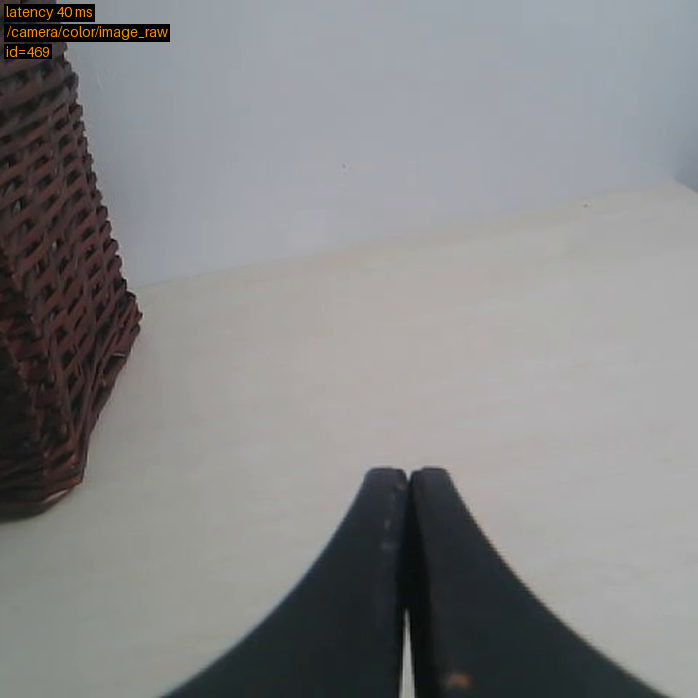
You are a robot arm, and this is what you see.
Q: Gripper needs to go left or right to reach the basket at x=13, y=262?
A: Left.
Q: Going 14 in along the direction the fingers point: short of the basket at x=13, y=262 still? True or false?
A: False.
